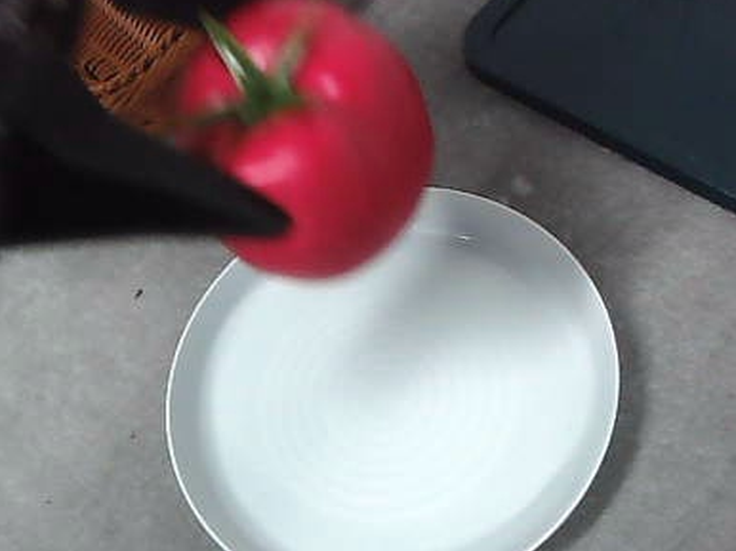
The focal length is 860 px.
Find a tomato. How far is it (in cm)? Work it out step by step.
Position in the image: (327, 134)
Edge pixels: (219, 164), (420, 93)
Apparent size = √((420 - 219)² + (164 - 93)²) = 213 px
True size ≈ 5.8 cm
Depth = focal length · true size / apparent size = 860 · 5.8 / 213 = 23.4 cm
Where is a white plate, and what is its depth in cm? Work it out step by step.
Position in the image: (386, 428)
Edge pixels: (181, 487), (610, 329)
Apparent size = √((610 - 181)² + (487 - 329)²) = 457 px
True size ≈ 18.3 cm
Depth = focal length · true size / apparent size = 860 · 18.3 / 457 = 34.4 cm
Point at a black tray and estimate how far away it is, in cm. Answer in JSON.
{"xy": [696, 58], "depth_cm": 37.6}
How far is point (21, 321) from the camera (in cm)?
45.2
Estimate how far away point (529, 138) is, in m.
0.39
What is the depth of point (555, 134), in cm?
38.9
